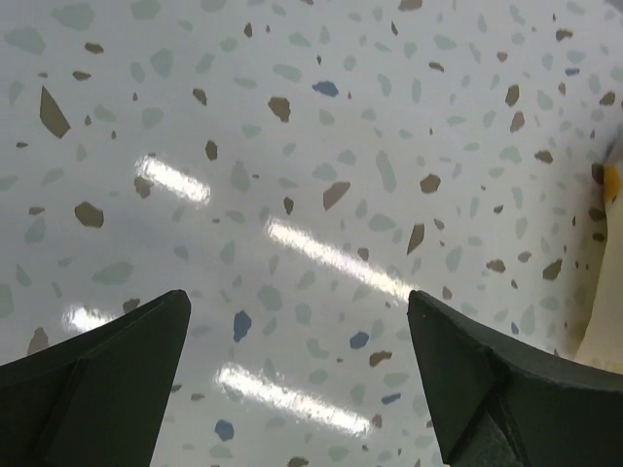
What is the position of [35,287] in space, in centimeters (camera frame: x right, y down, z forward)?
(-17.7, 3.2, 23.5)

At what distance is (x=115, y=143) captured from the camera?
0.810ft

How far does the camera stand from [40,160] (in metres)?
0.24

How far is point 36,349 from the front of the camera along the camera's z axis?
23.4 cm

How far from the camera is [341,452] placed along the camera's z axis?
0.924 feet

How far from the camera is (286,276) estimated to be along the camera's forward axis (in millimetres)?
273

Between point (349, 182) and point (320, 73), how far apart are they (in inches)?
3.30

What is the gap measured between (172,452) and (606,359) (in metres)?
0.33

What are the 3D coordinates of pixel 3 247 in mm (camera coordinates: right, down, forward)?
(-194, 7, 231)

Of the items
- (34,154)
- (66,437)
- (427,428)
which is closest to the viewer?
(66,437)

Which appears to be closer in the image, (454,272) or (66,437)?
(66,437)

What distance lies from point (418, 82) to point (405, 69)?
0.01 metres

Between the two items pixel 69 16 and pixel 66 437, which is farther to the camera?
pixel 69 16

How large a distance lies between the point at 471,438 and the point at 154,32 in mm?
288

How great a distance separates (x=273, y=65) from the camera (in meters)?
0.27

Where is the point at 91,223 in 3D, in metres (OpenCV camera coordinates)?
(-0.146, -0.009, 0.243)

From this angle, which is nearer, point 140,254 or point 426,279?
point 140,254

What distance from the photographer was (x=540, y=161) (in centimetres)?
32.8

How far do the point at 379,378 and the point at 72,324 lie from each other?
21.6 centimetres

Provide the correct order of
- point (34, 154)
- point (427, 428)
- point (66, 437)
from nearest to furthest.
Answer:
point (66, 437) < point (34, 154) < point (427, 428)

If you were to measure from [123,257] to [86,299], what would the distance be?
3.5 centimetres

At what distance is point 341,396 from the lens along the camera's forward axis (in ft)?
0.93

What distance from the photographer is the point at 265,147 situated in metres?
0.27
